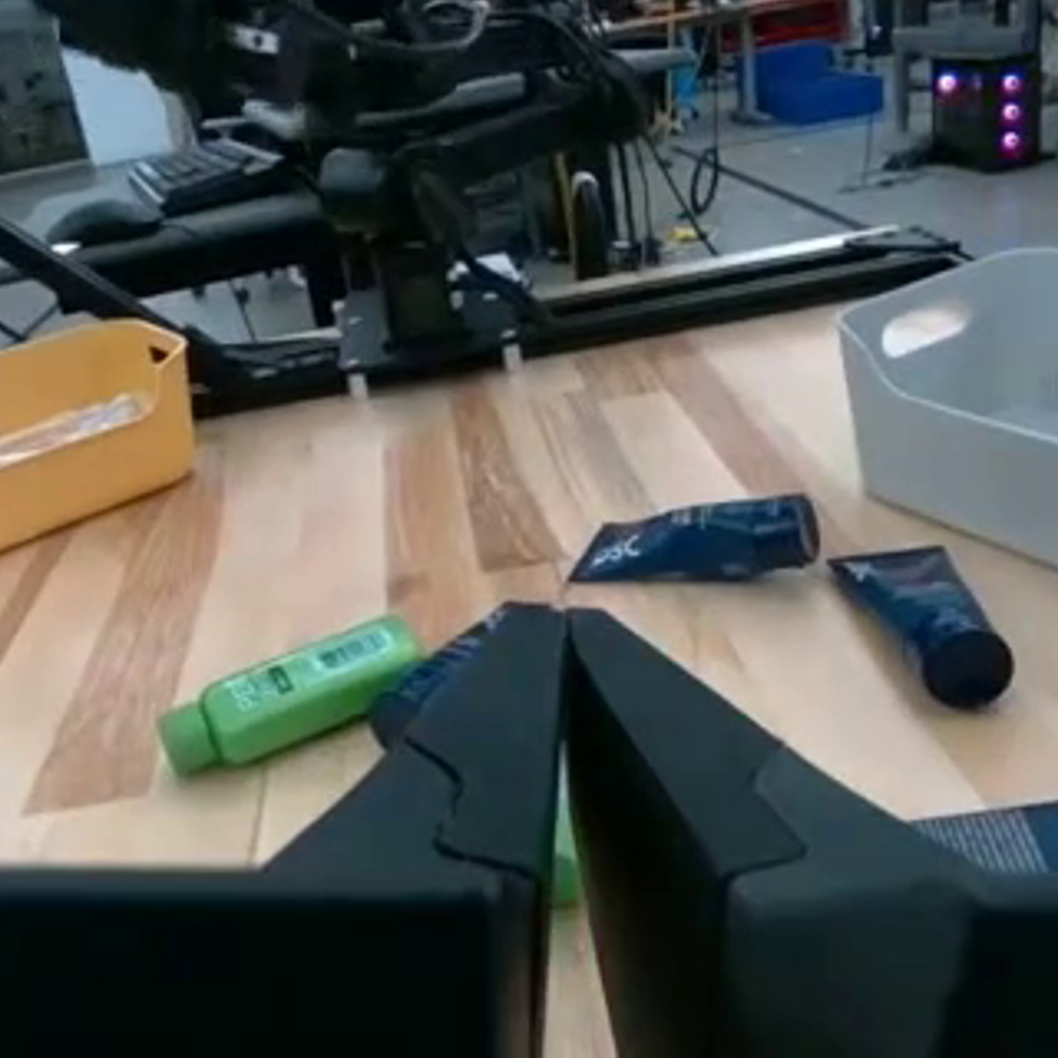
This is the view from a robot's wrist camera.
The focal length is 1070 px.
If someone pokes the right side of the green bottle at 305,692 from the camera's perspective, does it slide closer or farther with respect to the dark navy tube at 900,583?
farther
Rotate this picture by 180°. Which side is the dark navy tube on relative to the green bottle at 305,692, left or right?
left
